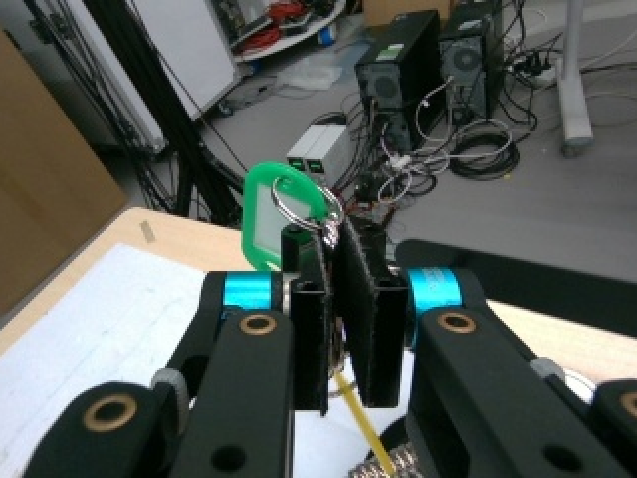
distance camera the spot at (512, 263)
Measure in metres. 0.16 meters.
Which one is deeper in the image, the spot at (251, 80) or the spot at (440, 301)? The spot at (251, 80).
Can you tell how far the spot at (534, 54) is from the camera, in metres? 1.76 meters.
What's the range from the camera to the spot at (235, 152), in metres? 2.03 meters.
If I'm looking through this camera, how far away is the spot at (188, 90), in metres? 2.13 meters.
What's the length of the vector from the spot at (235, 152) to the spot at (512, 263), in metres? 1.98 meters.
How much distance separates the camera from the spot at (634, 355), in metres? 0.32 meters.
